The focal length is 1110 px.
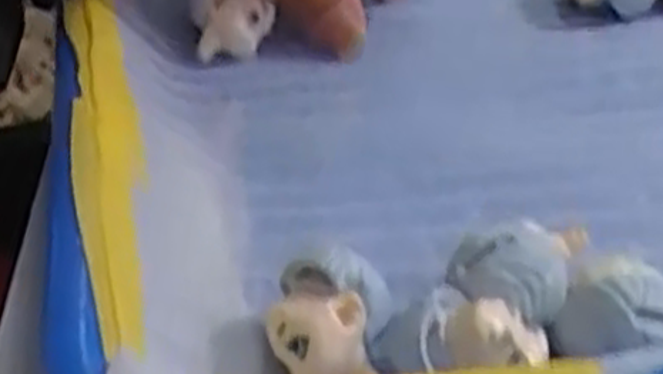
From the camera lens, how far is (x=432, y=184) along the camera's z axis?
269mm

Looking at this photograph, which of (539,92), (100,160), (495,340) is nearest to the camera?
(495,340)

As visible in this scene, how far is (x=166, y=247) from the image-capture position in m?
0.254

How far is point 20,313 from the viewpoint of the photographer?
0.764ft

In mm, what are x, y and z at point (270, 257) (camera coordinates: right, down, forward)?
(-14, 16, 253)

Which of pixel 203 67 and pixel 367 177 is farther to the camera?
pixel 203 67

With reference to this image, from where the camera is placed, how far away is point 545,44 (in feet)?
1.083

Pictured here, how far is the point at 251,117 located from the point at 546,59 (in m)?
0.085

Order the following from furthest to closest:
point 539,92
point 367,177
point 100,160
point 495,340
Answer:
point 539,92
point 367,177
point 100,160
point 495,340

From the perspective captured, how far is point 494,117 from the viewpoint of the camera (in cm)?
29.8

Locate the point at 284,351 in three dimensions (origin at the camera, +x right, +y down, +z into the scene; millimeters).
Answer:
(-9, 32, 218)

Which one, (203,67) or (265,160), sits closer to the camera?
(265,160)

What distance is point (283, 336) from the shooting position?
8.50 inches

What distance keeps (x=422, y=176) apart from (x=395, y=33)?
73mm

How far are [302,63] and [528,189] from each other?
3.10 inches

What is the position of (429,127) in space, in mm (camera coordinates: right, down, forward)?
(26, -15, 294)

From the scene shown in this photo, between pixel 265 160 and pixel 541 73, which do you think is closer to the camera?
pixel 265 160

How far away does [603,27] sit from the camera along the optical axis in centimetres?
32.8

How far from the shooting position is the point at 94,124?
0.248m

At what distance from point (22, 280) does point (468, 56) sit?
14.9 centimetres

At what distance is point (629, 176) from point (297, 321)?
102 mm

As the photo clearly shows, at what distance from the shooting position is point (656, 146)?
283mm

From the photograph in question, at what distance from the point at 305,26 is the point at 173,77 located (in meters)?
0.041
